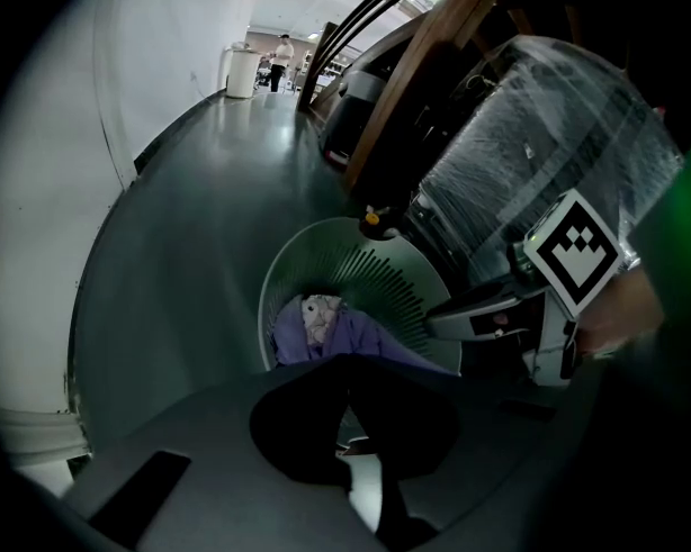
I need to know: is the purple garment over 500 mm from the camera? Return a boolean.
false
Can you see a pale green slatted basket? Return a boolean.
true
